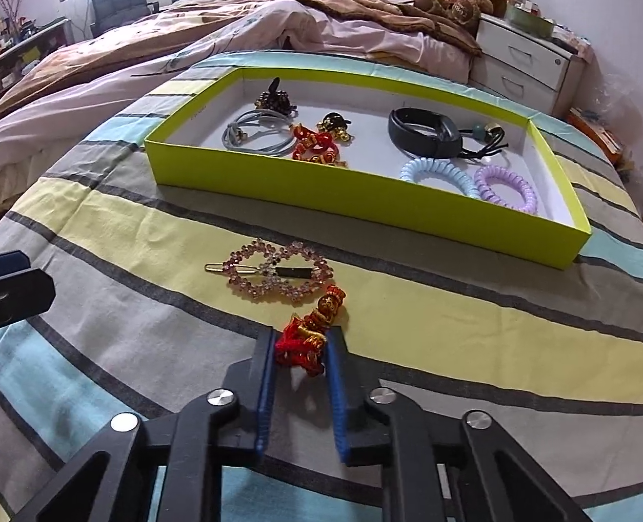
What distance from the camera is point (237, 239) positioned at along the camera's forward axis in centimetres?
16.2

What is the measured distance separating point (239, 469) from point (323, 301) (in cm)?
7.7

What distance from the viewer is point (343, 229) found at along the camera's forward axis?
16.9 cm

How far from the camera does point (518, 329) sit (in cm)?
13.6

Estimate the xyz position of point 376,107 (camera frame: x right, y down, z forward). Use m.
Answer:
(0.051, -0.136, 0.257)

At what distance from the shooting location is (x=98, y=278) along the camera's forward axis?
141mm

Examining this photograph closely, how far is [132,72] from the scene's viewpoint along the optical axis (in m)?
0.477

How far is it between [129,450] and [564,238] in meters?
0.209

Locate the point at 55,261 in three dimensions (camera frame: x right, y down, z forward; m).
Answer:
(-0.165, 0.001, 0.145)

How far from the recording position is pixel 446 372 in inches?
4.85

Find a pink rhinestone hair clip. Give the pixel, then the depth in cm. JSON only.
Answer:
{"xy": [275, 272], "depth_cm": 14.4}

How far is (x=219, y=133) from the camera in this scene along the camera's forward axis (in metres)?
0.228

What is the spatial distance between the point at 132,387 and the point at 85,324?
0.046 metres

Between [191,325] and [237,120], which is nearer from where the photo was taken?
[191,325]

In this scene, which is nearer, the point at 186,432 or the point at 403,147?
the point at 186,432

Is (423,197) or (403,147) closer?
(423,197)

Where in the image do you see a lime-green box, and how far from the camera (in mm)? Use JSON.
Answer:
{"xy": [352, 201], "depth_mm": 164}

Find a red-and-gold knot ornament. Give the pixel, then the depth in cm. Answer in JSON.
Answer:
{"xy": [310, 334], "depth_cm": 11.7}

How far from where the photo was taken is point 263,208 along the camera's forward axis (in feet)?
0.579

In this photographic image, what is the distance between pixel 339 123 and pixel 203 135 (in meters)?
0.107
